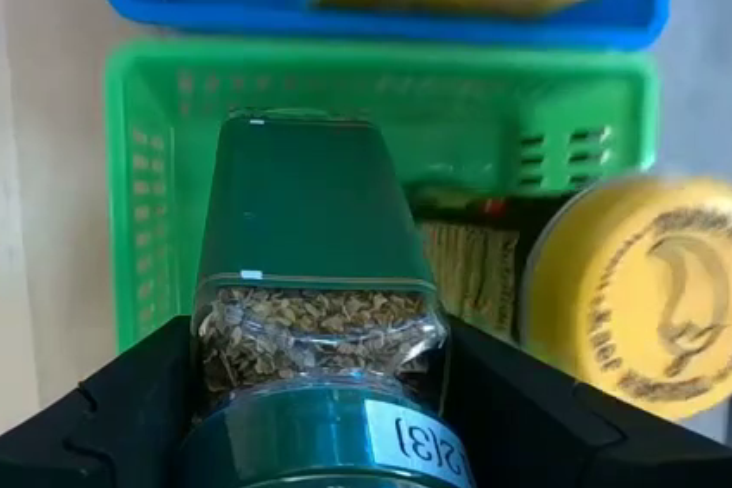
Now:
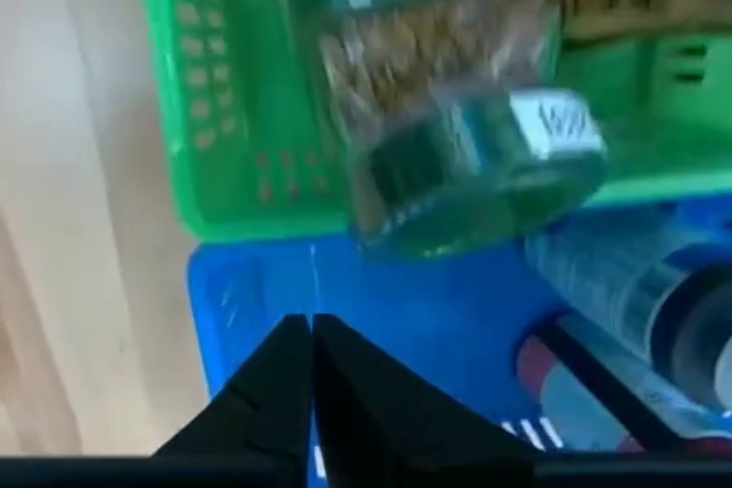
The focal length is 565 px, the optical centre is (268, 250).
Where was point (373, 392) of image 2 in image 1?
on the gripper
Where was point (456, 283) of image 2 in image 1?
out of view
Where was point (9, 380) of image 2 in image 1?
out of view
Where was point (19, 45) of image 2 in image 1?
out of view
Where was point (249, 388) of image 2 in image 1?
on the gripper
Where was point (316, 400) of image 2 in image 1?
on the gripper
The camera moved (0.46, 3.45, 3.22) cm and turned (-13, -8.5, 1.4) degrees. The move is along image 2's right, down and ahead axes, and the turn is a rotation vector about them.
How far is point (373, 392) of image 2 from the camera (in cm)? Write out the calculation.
Same point in image 1: it moves with the camera, so can't triangulate
Depth ≈ 7.2 cm
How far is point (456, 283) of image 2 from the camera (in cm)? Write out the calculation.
Same point in image 1: out of view, so can't triangulate
Depth ≈ 19.5 cm
